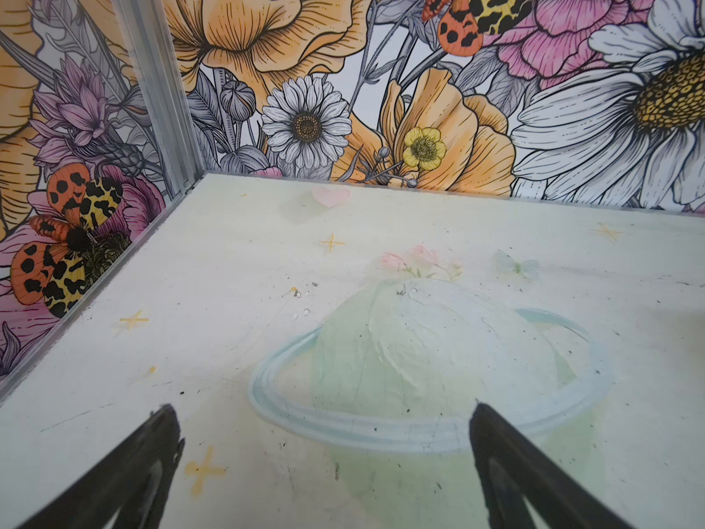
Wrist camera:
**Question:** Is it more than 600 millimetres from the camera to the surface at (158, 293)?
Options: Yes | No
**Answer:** No

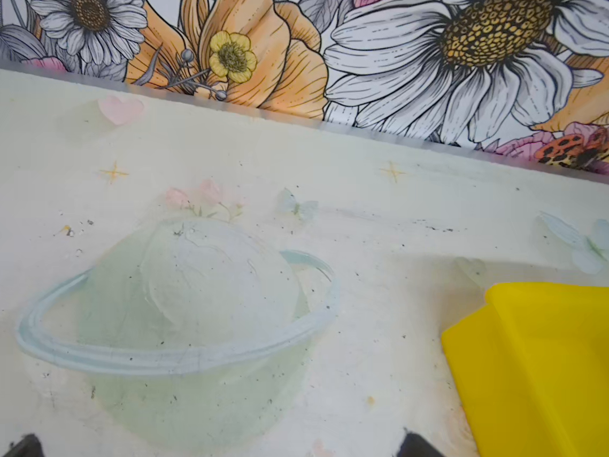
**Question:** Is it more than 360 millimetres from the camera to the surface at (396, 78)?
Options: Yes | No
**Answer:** Yes

